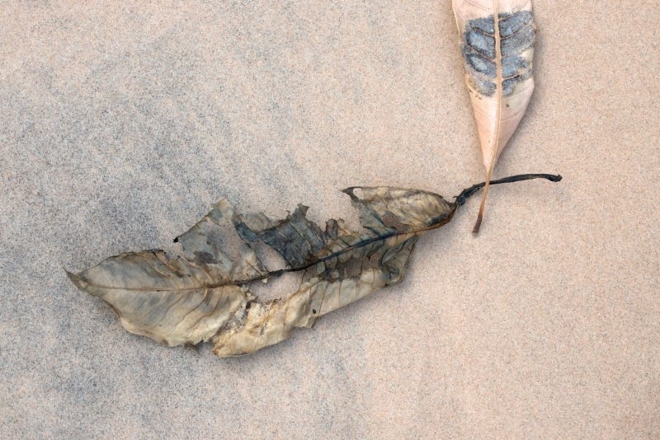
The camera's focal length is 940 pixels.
Check the length of the decayed leaf tissue @ 237,264. (Unit: cm) Leave out the unit.
16.9

How wide does the decayed leaf tissue @ 237,264 measure? (Unit: cm) Leave out the unit.
4.6

Estimate the actual length of the leaf stem @ 505,180. (Unit: cm) Leave out the unit.
3.9

